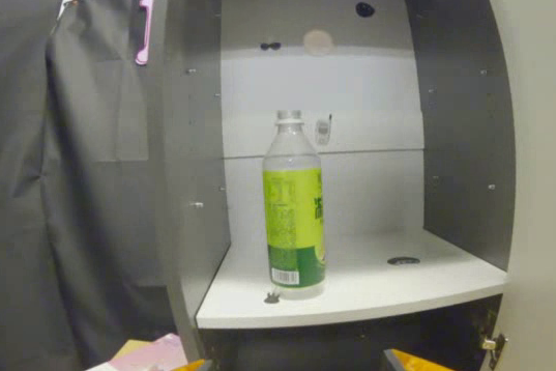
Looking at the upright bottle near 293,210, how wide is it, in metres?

0.061

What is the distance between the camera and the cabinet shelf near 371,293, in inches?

13.8

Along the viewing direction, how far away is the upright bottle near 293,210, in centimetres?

32.9

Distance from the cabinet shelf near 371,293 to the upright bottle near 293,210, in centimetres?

14.3

